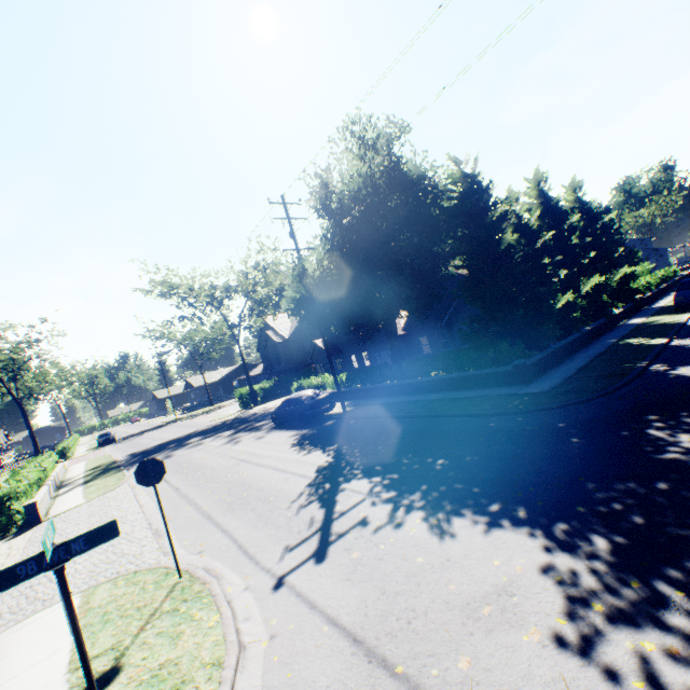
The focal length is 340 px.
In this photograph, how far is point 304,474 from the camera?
34.7ft

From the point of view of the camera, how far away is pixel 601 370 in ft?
40.3

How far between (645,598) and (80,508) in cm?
1849

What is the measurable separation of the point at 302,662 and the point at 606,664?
3.10 m

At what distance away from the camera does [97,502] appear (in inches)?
576

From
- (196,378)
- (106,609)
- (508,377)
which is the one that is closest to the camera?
(106,609)

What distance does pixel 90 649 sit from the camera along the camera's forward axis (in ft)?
17.1

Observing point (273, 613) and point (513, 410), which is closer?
point (273, 613)

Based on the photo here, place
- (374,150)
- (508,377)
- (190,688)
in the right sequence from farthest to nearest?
1. (374,150)
2. (508,377)
3. (190,688)

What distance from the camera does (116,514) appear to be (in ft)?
39.3

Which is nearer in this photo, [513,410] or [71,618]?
[71,618]

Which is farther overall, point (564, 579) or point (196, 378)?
point (196, 378)

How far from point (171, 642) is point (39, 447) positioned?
63123 mm

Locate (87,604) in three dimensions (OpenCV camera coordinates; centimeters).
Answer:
(-488, 492, 655)

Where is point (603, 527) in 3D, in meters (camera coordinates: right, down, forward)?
(3.57, 2.52, 4.77)

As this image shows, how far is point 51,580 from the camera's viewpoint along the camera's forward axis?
8219 mm

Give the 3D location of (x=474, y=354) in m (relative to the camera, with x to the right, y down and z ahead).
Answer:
(5.81, 0.41, 15.43)

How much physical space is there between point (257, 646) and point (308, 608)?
2.51 feet

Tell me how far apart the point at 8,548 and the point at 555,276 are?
25.8 meters

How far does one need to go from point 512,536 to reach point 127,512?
489 inches

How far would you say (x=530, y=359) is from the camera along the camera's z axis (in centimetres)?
1420

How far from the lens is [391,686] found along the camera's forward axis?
11.3 feet

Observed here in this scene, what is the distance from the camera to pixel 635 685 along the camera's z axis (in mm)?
2854
